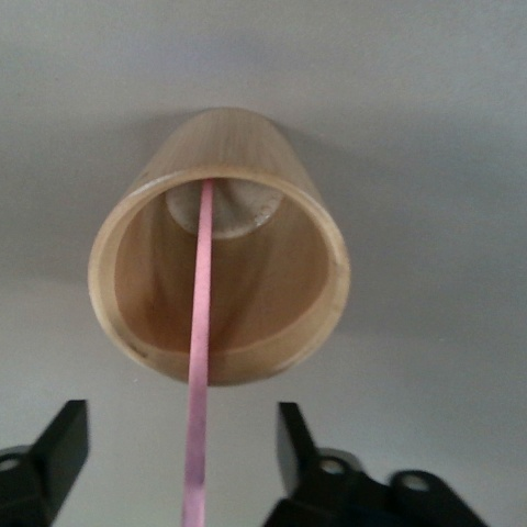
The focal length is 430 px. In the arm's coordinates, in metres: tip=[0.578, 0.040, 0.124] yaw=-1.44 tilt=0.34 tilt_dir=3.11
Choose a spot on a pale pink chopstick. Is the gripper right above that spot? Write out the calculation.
Pale pink chopstick: pixel (202, 329)
Where the gripper would land: (205, 272)
Gap right in the picture ≈ 0.007 m
Gap up in the picture ≈ 0.034 m (measured parallel to the ground, though from here the point appears below the landing spot)
Picture right, in the arm's axes = (cos(yaw), sin(yaw)) = (cos(-1.44), sin(-1.44)) = (0.130, -0.991)
Picture up, in the arm's axes = (-sin(yaw), cos(yaw)) = (0.991, 0.130)
Move = gap right * picture right + gap up * picture up = 0.007 * (0.130, -0.991) + 0.034 * (0.991, 0.130) = (0.035, -0.003) m
New position = tip + move = (0.578, 0.040) + (0.035, -0.003) = (0.613, 0.037) m
Distance to move = sqrt(0.035^2 + (-0.003)^2) = 0.035 m
Lined up (within 0.02 m)? 0.035 >= 0.02, so no
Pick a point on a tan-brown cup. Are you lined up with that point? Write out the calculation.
Tan-brown cup: pixel (219, 288)
Where the gripper would land: (205, 272)
Gap right in the picture ≈ 0.011 m
Gap up in the picture ≈ 0.027 m (measured parallel to the ground, though from here the point appears below the landing spot)
Picture right, in the arm's axes = (cos(yaw), sin(yaw)) = (cos(-1.44), sin(-1.44)) = (0.130, -0.991)
Picture up, in the arm's axes = (-sin(yaw), cos(yaw)) = (0.991, 0.130)
Move = gap right * picture right + gap up * picture up = 0.011 * (0.130, -0.991) + 0.027 * (0.991, 0.130) = (0.028, -0.007) m
New position = tip + move = (0.578, 0.040) + (0.028, -0.007) = (0.606, 0.033) m
Distance to move = sqrt(0.028^2 + (-0.007)^2) = 0.029 m
Lined up (within 0.02 m)? 0.029 >= 0.02, so no
